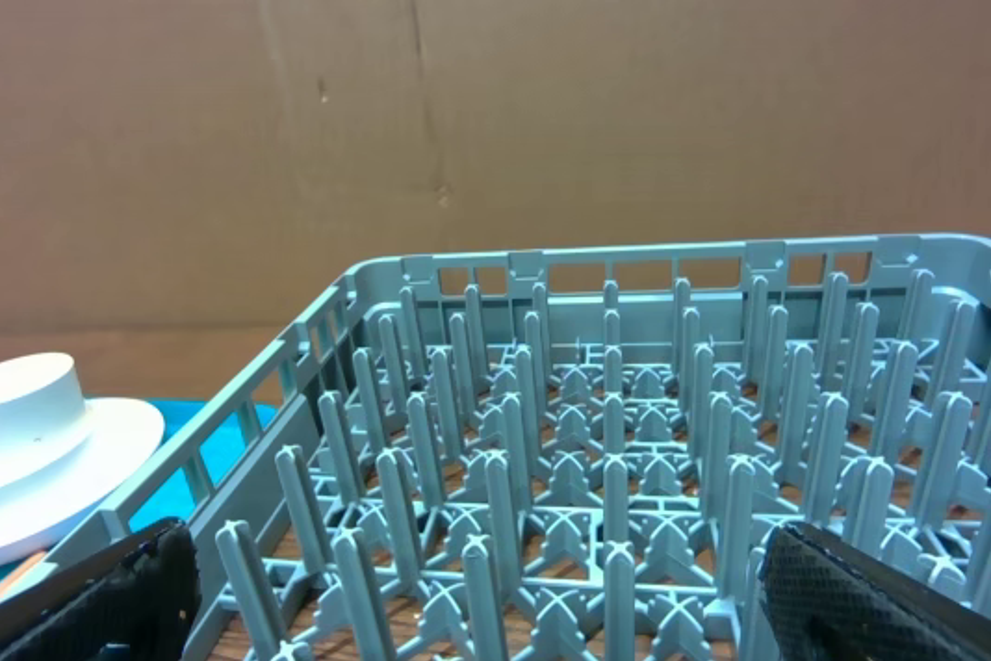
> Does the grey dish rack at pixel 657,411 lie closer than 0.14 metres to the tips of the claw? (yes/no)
No.
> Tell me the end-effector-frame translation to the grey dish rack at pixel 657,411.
Right 0.120 metres, down 0.151 metres and forward 0.284 metres.
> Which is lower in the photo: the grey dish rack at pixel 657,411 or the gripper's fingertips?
The gripper's fingertips.
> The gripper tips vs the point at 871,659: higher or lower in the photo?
Higher.
